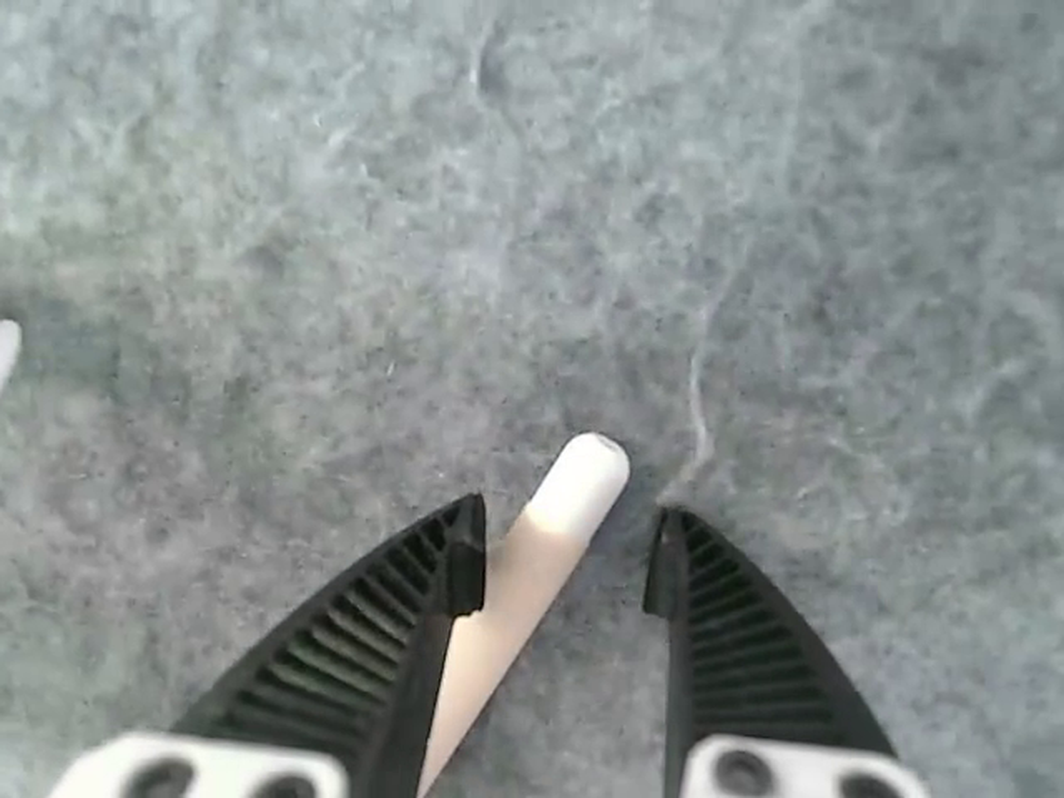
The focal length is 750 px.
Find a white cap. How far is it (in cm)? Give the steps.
Pixel: (586, 481)
Opposite edges: (552, 532), (610, 441)
Span in pixels = sqrt((610 - 552)^2 + (532 - 441)^2) = 108 px
Physical span ≈ 1.9 cm
Distance from the camera = focal length * physical span / span in pixels = 750 * 1.9 / 108 = 13.2 cm
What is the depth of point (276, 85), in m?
0.145
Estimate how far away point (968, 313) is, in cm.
11.9
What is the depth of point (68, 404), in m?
0.162
